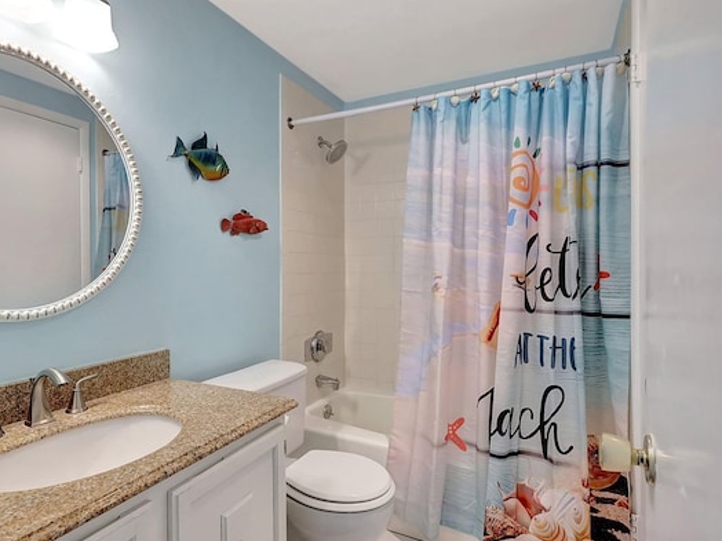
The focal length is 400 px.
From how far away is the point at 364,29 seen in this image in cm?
191

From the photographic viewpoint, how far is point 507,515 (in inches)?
69.6

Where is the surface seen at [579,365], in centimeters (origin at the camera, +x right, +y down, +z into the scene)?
(88, 38, 167)

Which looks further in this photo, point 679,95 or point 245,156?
point 245,156

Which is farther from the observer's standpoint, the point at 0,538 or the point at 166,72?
the point at 166,72

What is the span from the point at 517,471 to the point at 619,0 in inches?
80.1

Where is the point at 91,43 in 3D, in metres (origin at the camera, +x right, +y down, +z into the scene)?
(-0.82, -0.69, 1.19)

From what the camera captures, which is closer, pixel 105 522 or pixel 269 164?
pixel 105 522

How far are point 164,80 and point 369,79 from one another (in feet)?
4.35

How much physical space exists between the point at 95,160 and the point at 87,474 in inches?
36.7

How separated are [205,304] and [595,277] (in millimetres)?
1645

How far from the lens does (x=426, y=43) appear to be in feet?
6.73

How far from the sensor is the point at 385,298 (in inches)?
109

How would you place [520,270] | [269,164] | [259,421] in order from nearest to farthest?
[259,421] < [520,270] < [269,164]

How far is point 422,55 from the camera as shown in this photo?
2.18 meters

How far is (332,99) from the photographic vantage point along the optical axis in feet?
8.69

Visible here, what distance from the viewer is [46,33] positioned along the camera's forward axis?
1.13 m

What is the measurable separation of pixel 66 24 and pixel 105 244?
0.67 meters

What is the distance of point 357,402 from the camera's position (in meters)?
2.72

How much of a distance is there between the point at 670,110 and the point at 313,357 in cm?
208

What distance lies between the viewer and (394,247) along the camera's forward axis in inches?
108

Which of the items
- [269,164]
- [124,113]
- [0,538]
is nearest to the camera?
[0,538]

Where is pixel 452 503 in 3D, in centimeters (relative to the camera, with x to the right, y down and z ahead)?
(42, 108, 190)
